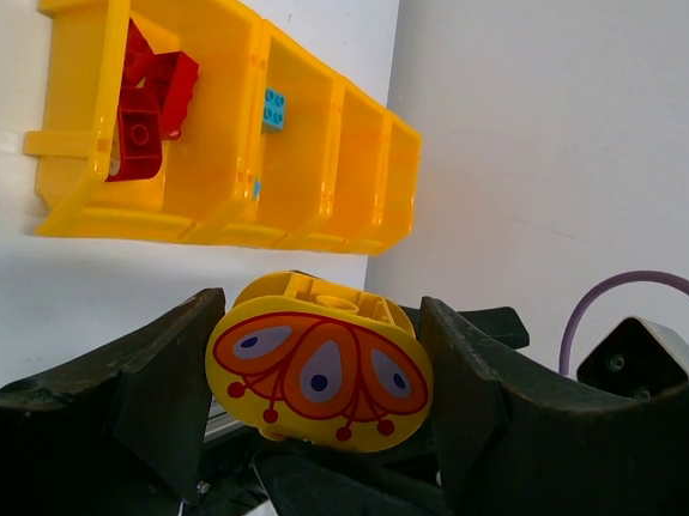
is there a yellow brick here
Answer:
Yes
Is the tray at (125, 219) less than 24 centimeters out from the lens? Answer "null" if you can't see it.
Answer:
No
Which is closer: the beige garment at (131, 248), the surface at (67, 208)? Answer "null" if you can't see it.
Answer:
null
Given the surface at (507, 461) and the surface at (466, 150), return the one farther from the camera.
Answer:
The surface at (466, 150)
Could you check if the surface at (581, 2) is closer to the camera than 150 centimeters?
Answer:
Yes
